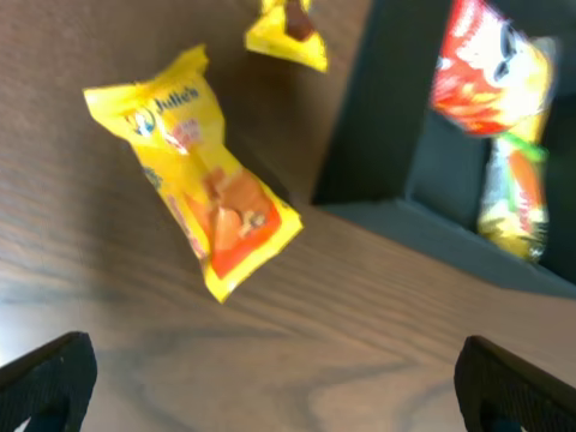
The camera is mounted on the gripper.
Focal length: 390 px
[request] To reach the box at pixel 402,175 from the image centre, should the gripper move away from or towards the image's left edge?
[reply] Away from
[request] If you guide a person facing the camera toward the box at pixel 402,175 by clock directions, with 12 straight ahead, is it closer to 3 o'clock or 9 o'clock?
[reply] 9 o'clock
